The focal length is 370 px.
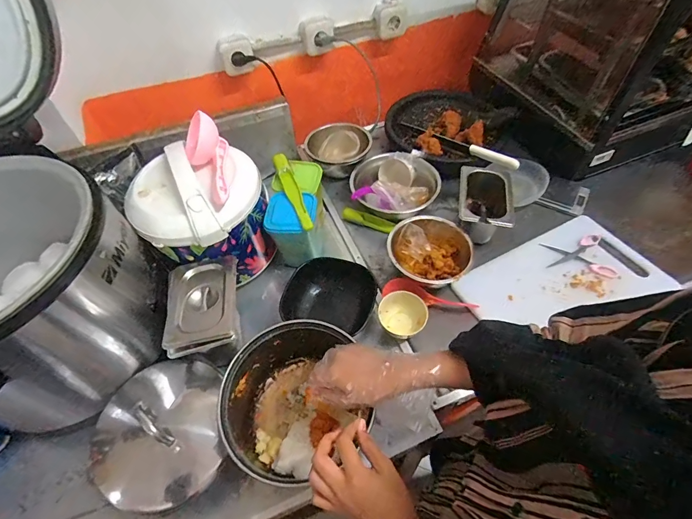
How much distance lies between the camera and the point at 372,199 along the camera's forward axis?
90.8 cm

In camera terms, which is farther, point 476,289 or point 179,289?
point 476,289

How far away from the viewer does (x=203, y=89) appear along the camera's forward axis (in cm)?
103.2

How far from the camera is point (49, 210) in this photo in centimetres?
74.9

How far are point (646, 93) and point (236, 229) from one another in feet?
3.596

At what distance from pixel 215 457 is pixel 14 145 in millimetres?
622

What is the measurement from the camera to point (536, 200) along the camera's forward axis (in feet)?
3.055

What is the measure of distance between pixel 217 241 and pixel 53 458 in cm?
47.3

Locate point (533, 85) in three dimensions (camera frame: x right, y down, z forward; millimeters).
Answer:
(528, -491, 1048)

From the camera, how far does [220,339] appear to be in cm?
59.2

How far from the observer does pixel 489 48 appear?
1108mm

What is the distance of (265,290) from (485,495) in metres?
0.592

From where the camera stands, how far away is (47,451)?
0.657 metres

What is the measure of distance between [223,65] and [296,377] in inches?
31.85

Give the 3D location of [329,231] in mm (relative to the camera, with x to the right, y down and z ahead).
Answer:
(-38, -65, 884)

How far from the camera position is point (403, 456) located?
24.08 inches

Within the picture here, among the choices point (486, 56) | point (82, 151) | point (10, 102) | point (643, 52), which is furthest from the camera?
point (486, 56)

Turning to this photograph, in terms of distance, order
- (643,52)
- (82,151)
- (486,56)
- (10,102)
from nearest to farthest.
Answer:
(10,102) → (82,151) → (643,52) → (486,56)

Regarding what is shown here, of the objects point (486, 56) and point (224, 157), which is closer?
point (224, 157)

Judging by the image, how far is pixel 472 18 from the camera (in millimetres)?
1170

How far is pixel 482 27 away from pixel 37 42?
1.201 meters

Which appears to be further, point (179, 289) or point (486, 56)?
point (486, 56)

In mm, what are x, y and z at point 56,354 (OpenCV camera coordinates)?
(-453, 148, 580)
